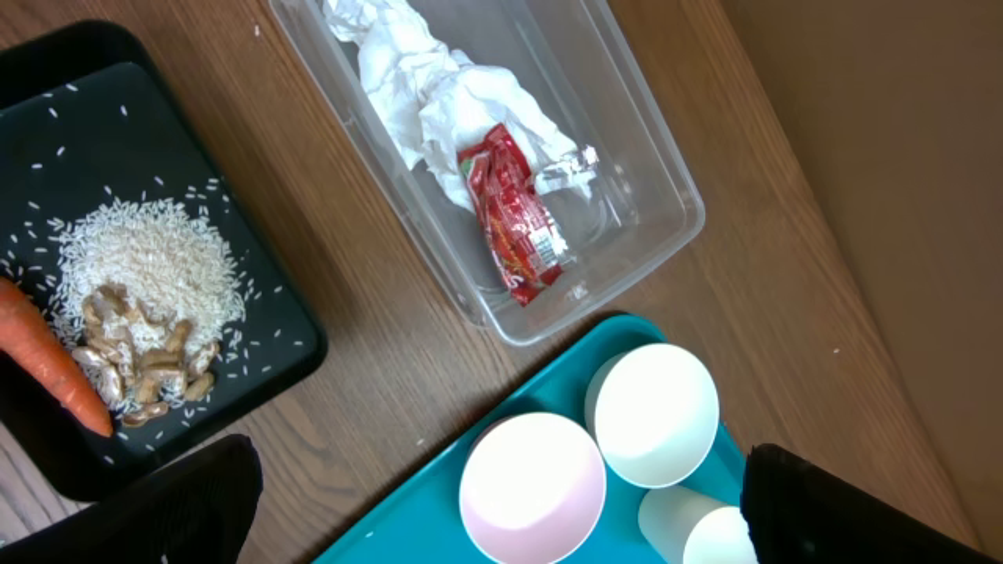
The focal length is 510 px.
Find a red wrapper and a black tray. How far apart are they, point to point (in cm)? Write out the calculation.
Red wrapper: pixel (524, 237), depth ≈ 40.8 cm
Black tray: pixel (133, 148), depth ≈ 35.8 cm
Difference across the image ≈ 28.5 cm
Depth difference = 40.8 - 35.8 = 5.0 cm
Straight-line distance = √(difference across the image² + depth difference²) = √(28.5² + 5.0²) = 28.9 cm
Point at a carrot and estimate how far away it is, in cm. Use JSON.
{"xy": [28, 343], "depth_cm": 32.5}
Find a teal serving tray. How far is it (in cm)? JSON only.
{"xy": [409, 531], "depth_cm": 41.1}
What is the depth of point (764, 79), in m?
0.523
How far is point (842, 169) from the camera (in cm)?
49.8
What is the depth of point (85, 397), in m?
0.338
